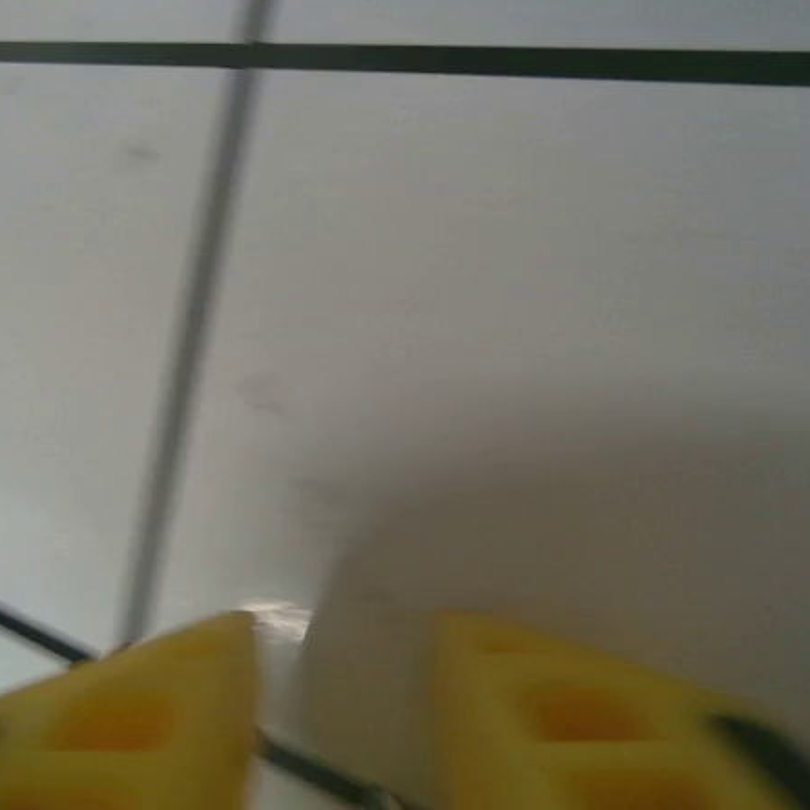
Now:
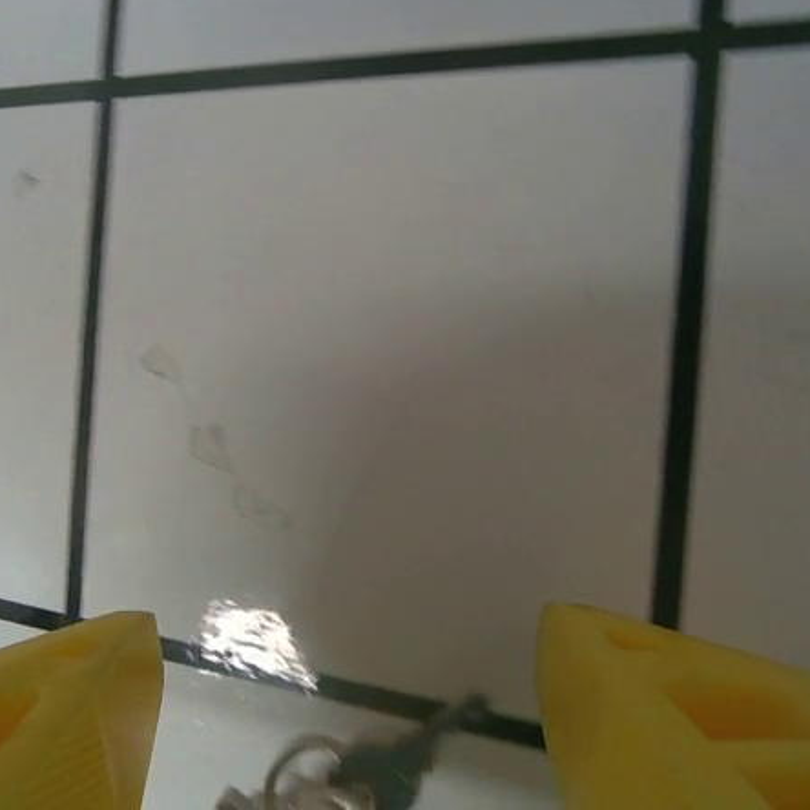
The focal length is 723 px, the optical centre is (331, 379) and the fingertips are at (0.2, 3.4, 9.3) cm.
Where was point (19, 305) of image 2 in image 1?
[114, 296]
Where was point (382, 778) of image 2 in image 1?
out of view
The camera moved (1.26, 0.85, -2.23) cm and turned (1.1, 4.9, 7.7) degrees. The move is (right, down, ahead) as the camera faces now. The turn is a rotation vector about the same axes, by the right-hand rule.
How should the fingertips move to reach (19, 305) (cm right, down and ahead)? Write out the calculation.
Same point in image 1: (114, 296)
Lens distortion: small
With the camera's turn undone = (114, 296) rotated by (-1.1, -4.9, -7.7) degrees = (37, 343)
Disparity in y = 343 - 305 = 38 px
Pixels from centre = 343 - 379 = -36 px
Depth = (focal length * move down - pixels from centre * move ahead) / disparity = (723 * 0.85 - (-36) * (-2.23)) / 38 = (614.55 - 80.28) / 38 = 534.27 / 38 = 14.1 cm
Right of the camera = (x - centre x) * depth / focal length = (19 - 331) * 14.1 / 723 = -6.1 cm
Down from the camera = (y - centre y) * depth / focal length = (305 - 379) * 14.1 / 723 = -1.4 cm
Offset = (right, down, depth) - fingertips = (-6.1, -1.4, 14.1) - (0.2, 3.4, 9.3) = (-6.3, -4.8, 4.8) cm
Would closing now pinch that exact spot? no
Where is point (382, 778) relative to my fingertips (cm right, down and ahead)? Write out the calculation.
Same point in image 1: out of view, so can't triangulate
Estimated depth ~ 11.2 cm
Right of the camera = (x - centre x) * depth / focal length = (382 - 331) * 11.2 / 723 = 0.8 cm
Down from the camera = (y - centre y) * depth / focal length = (778 - 379) * 11.2 / 723 = 6.2 cm
Offset = (right, down, depth) - fingertips = (0.8, 6.2, 11.2) - (0.2, 3.4, 9.3) = (0.6, 2.8, 1.9) cm
Would closing now pinch that exact spot? no
